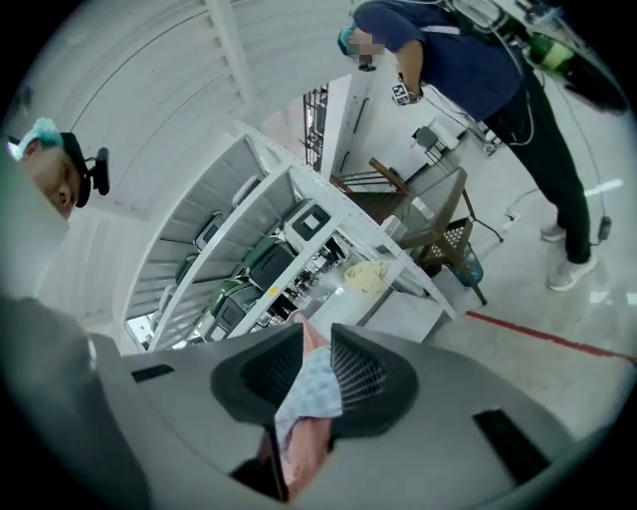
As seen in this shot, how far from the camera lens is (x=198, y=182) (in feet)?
2.473

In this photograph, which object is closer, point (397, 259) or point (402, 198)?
point (397, 259)

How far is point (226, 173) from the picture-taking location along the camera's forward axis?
925mm

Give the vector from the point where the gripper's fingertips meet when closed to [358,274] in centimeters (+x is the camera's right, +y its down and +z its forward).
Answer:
(22.5, 6.4, 70.9)

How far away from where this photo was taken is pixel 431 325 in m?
0.811

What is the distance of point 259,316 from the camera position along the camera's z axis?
2.329ft

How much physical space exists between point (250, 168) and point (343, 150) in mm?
4361

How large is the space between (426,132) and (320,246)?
127.13 inches

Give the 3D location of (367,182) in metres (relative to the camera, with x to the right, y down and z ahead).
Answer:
(1.421, -2.076, 4.084)

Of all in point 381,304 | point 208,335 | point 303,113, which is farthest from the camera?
point 303,113

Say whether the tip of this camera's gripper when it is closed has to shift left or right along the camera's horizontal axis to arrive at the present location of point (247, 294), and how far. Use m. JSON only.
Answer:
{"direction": "left", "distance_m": 0.410}

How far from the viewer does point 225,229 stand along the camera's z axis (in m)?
0.720

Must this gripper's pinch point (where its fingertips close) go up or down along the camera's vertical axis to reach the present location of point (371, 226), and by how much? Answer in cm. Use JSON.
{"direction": "up", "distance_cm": 19.2}

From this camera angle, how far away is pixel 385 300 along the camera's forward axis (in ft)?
4.399

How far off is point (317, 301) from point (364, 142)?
179.01 inches

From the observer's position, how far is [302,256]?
2.392ft

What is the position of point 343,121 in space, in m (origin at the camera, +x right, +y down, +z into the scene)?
(0.565, -3.060, 2.801)

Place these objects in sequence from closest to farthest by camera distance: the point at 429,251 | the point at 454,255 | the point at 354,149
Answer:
the point at 454,255
the point at 429,251
the point at 354,149

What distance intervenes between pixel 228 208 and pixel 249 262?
0.746m

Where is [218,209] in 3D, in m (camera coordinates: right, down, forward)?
(-0.867, -0.375, 1.128)

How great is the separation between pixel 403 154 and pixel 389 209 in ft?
5.446

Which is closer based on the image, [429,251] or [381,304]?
[429,251]

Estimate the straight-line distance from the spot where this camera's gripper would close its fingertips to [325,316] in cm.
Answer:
104.6

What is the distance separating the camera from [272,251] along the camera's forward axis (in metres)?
0.849

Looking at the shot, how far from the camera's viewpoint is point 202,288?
3.096ft

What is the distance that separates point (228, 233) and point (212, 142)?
1260 millimetres

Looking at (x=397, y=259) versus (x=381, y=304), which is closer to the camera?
(x=397, y=259)
